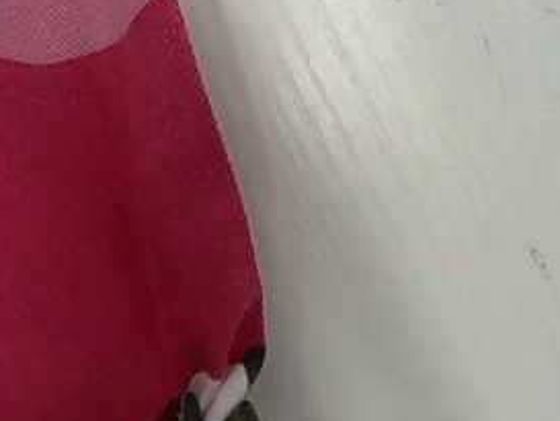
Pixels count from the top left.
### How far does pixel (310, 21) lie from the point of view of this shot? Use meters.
approx. 0.138m

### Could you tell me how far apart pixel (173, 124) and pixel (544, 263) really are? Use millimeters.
approx. 73mm

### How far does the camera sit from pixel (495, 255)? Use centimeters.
approx. 15.1cm

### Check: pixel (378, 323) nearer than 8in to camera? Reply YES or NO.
YES

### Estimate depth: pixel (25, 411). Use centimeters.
approx. 13.8cm

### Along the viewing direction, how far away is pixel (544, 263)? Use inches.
approx. 6.0in

